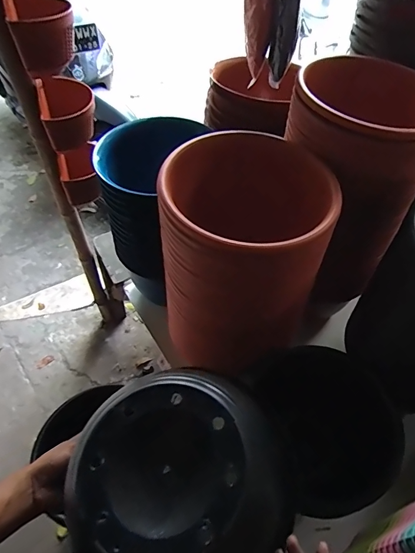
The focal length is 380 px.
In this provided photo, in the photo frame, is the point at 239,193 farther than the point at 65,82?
No

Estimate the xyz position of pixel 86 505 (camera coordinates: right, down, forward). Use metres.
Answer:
(-0.106, 0.204, 0.363)

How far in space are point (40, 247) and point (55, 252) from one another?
0.083 metres

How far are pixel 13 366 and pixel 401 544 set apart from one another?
1436mm

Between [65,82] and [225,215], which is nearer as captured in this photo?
[225,215]

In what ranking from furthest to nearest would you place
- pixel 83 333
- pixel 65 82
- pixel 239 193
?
pixel 83 333
pixel 65 82
pixel 239 193

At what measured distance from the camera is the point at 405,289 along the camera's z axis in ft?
2.369

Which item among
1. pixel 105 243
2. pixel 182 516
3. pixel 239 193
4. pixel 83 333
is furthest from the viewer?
pixel 83 333

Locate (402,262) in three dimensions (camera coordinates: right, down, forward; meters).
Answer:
(0.389, -0.029, 0.729)

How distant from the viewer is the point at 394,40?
0.783 m

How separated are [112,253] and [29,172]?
1229 mm

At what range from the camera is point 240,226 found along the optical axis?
28.04 inches

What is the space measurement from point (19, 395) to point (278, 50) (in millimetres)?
1376

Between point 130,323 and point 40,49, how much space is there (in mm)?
1096

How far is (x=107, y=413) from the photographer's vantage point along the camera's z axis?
0.397 meters

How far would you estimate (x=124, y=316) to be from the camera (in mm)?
1672

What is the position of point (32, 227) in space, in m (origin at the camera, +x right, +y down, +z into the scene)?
(-0.852, -0.250, 1.977)

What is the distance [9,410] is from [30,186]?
122.6 centimetres

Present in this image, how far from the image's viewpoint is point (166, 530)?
0.348 meters

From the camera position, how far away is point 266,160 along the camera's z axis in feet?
2.261

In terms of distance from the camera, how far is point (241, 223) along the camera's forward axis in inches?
27.98

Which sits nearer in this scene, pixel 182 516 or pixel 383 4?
pixel 182 516

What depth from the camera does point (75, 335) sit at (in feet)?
5.323
